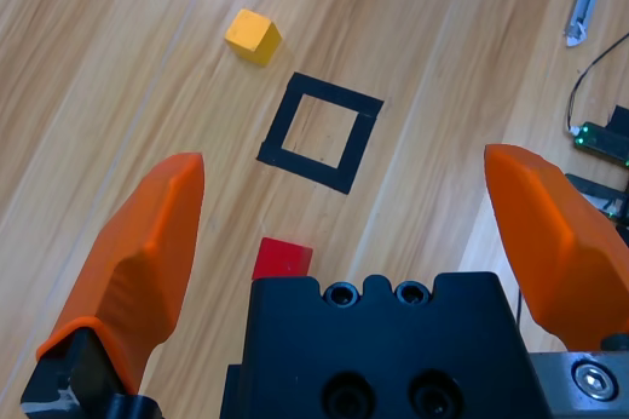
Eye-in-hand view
<question>gripper aperture needed for the yellow cube (inches)? Use a full sentence.</question>
<answer>A grasp on the yellow cube requires a jaw opening of about 2.0 in.</answer>
<question>What's the camera depth reading for the yellow cube (inches)? Use a full sentence.</question>
<answer>Seen from the camera, the yellow cube lies at a depth of 19.2 in.</answer>
